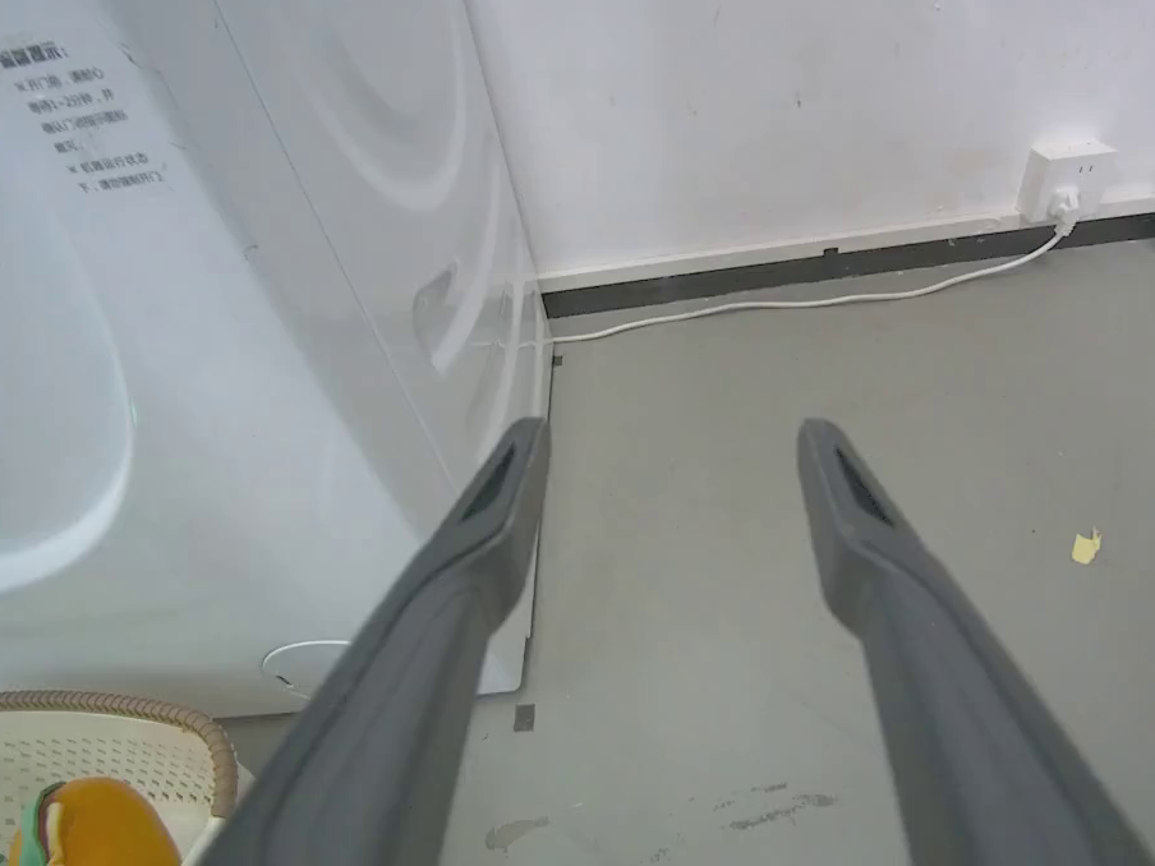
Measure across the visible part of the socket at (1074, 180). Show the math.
Actual size ≈ 10.5 cm
Edges: (1024, 180), (1109, 180)
Apparent size = 1109 - 1024 = 85 px
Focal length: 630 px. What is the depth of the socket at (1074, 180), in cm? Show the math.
Distance = focal length * actual size / apparent size = 630 * 10.5 / 85 = 77.8 cm
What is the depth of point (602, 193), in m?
0.784
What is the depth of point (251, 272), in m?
0.228
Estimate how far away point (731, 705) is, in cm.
49.6
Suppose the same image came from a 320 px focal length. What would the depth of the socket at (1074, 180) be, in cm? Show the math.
Distance = focal length * actual size / apparent size = 320 * 10.5 / 85 = 39.5 cm
